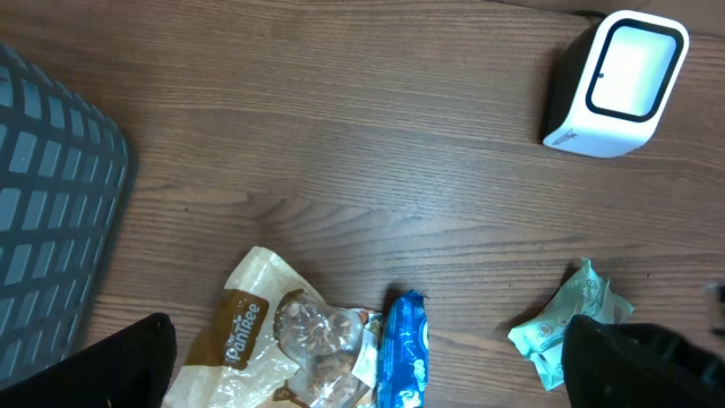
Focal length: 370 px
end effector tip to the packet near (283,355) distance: 28.6 cm.
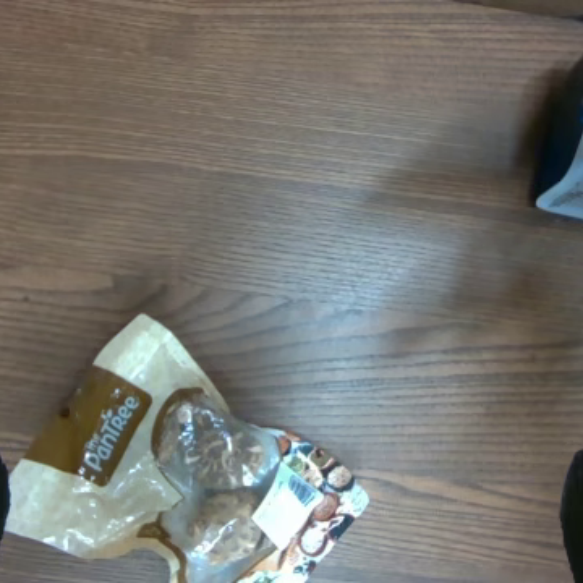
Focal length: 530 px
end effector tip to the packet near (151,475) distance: 28.6 cm.
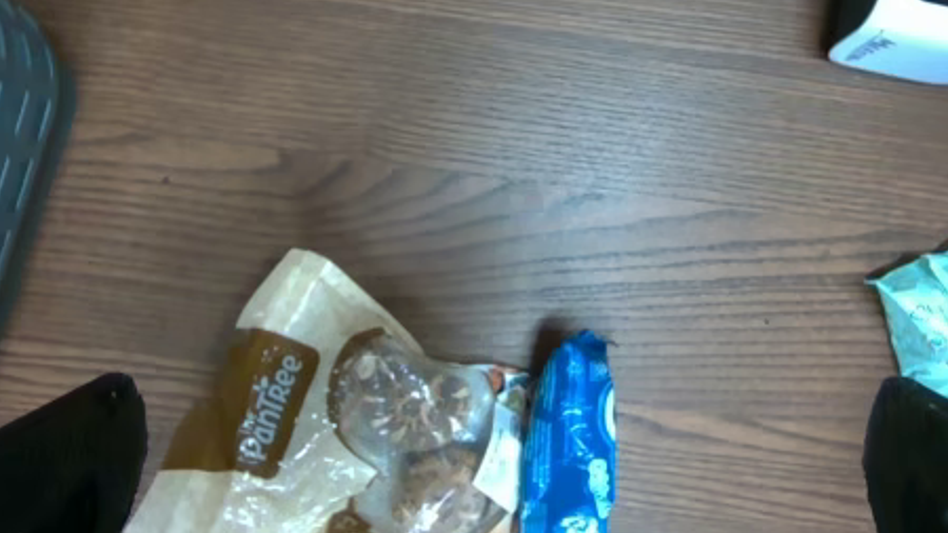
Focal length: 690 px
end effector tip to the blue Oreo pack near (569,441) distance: 27.7 cm.
